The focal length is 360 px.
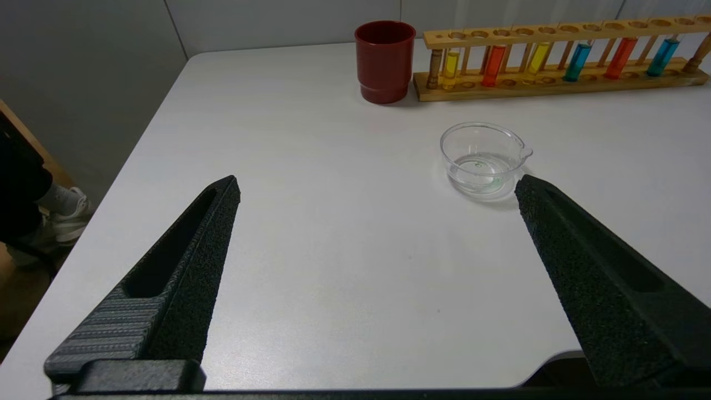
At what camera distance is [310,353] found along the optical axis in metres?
0.28

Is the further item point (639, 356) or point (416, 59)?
point (416, 59)

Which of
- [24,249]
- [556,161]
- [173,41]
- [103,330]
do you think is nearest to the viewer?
[103,330]

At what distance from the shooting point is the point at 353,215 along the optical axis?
37.1 centimetres

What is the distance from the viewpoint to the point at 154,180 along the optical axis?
0.43 m

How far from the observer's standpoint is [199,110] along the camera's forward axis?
52.5cm

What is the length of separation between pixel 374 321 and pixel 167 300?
0.24 metres

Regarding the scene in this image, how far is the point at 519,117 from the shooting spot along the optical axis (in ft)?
1.55

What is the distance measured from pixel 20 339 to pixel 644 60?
822mm

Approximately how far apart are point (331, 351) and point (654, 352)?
24.1 cm

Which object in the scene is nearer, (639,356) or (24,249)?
(639,356)

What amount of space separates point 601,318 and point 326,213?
0.31 m

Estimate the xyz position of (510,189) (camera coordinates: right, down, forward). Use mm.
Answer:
(170, -9, 383)

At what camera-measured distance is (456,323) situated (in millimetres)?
285

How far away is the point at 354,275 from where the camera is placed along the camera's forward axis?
32.2cm

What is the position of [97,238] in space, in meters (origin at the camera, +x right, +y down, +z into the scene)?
(-0.265, 0.042, 0.370)

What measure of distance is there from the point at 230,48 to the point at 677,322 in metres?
0.75

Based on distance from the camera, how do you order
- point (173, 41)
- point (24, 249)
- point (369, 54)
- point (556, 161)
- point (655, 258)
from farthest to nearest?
point (24, 249) → point (173, 41) → point (369, 54) → point (556, 161) → point (655, 258)

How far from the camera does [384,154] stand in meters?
0.43

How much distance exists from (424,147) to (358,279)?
198mm

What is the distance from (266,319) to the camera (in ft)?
0.98

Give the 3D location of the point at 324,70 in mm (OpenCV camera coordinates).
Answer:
(-45, -207, 587)

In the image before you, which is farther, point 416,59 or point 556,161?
point 416,59
